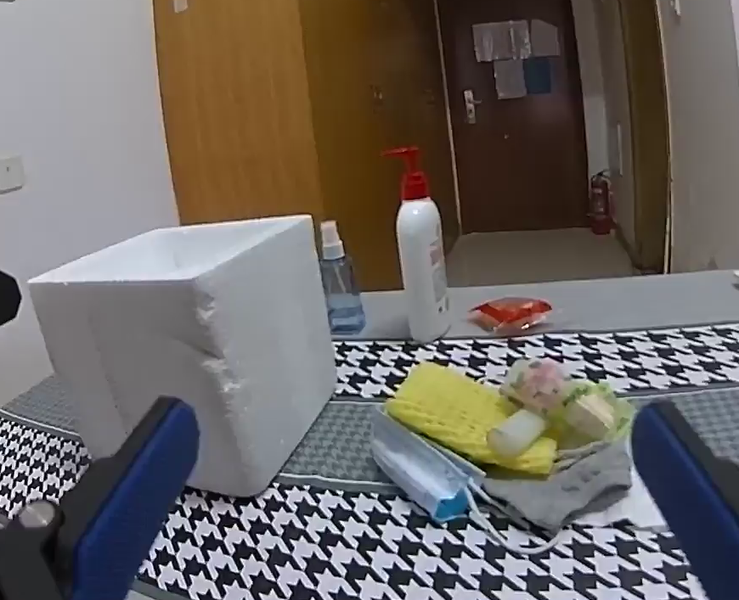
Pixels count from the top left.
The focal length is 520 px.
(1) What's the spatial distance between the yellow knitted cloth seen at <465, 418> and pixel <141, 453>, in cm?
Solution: 26
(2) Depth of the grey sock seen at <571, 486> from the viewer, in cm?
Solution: 28
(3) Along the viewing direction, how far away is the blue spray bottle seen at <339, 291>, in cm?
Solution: 59
